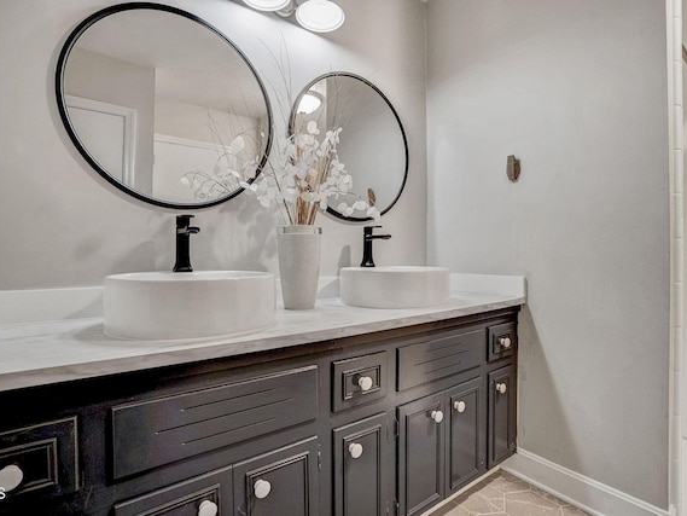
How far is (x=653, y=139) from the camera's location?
137 centimetres

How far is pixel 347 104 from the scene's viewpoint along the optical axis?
73.7 inches

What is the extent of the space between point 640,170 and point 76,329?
1.92m

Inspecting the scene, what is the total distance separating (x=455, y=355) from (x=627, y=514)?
2.88ft

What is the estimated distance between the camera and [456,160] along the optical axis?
204 centimetres

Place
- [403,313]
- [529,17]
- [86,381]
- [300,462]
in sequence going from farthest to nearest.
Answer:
[529,17] → [403,313] → [300,462] → [86,381]

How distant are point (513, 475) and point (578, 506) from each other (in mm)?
295

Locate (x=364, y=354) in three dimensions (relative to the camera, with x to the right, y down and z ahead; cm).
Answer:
(6, 29, 116)

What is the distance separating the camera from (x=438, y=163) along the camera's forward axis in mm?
2147

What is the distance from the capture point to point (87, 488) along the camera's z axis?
0.73 metres

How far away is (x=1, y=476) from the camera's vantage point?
0.65 meters

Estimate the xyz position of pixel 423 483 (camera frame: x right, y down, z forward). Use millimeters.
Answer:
(277, 782, 1318)

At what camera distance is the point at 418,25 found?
220cm

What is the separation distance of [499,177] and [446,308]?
2.73 ft

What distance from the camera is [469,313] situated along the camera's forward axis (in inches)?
56.6

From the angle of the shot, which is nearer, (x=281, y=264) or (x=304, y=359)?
(x=304, y=359)

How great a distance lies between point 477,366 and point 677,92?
123cm

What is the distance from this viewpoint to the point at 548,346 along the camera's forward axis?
1.67 metres

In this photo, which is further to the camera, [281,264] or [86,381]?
[281,264]

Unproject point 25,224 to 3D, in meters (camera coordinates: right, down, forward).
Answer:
(-0.92, -0.10, 1.14)

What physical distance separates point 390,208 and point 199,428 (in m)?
1.47

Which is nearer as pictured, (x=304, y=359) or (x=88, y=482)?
(x=88, y=482)

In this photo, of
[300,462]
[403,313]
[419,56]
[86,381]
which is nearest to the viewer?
[86,381]
